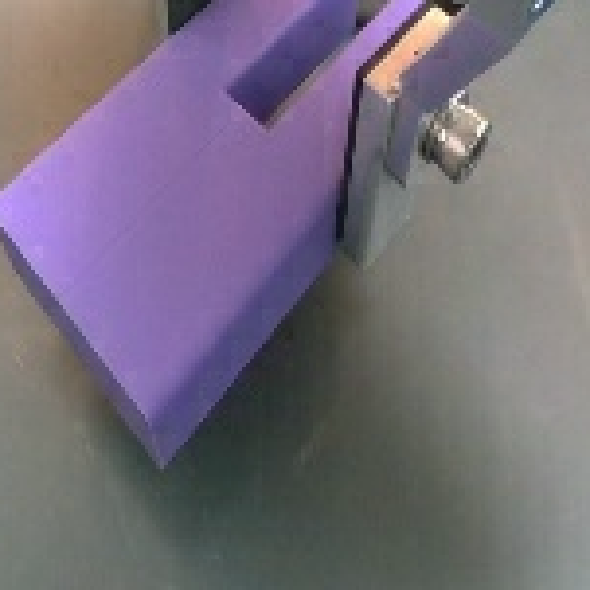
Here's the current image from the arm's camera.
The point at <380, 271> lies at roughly 17 centimeters from the camera.
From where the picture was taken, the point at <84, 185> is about 13 centimeters away.
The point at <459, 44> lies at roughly 10 centimeters from the camera.
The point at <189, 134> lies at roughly 14 centimeters from the camera.
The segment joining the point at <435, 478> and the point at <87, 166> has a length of 10 centimeters.
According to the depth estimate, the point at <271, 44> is 15 centimeters from the camera.
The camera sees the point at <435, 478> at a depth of 15 centimeters.
